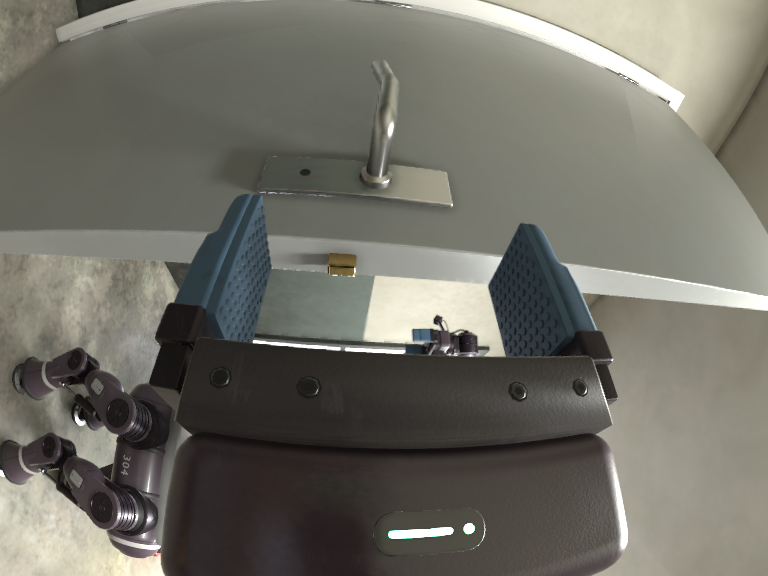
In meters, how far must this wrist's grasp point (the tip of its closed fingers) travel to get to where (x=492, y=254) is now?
0.13

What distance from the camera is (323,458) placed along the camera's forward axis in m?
0.05

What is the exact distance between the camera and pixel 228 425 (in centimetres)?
5.4

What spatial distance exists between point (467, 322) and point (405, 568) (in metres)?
2.13

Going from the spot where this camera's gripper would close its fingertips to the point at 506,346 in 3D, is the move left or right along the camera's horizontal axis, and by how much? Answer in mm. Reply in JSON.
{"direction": "right", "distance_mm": 46}

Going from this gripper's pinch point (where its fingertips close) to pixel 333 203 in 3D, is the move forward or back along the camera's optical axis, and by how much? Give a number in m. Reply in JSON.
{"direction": "forward", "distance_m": 0.111}

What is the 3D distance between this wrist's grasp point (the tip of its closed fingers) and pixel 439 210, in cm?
13.5

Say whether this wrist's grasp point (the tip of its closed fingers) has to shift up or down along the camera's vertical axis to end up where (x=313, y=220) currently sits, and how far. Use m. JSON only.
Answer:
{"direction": "up", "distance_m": 0.030}

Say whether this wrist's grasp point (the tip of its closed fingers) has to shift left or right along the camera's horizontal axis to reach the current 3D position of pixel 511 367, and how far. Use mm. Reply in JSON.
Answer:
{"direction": "right", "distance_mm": 26}

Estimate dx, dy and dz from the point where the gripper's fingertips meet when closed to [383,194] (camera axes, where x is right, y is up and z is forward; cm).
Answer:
(-0.3, 5.2, 11.6)

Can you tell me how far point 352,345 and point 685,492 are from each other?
218.6 cm

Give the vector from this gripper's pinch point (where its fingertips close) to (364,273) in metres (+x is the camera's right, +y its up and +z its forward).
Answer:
(-0.017, -0.006, 0.127)

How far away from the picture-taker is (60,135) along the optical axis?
26.2cm

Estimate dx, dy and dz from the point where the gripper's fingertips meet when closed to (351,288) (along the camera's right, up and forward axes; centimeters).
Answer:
(-17.4, -2.0, 166.1)

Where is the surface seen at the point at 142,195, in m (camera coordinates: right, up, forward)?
(-0.199, 0.076, 0.224)

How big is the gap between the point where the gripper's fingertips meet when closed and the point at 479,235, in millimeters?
136

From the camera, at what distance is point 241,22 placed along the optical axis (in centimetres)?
48.0

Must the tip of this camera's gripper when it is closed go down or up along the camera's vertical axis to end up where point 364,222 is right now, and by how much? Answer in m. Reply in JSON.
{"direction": "up", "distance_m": 0.029}

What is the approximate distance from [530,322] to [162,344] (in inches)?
4.36

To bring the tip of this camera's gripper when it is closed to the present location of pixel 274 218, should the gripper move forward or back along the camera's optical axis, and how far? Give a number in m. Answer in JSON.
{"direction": "forward", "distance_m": 0.097}
